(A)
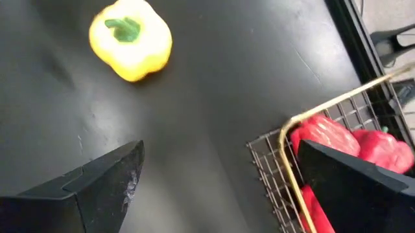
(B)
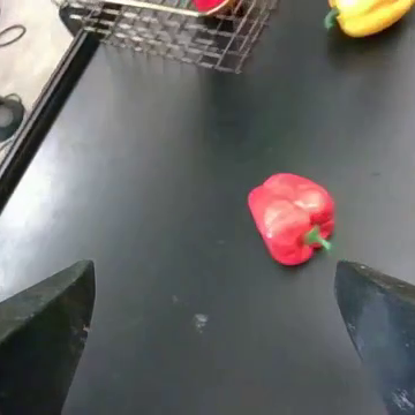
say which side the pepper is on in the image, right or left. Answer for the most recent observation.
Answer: Right.
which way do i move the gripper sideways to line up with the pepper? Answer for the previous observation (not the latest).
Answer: Left.
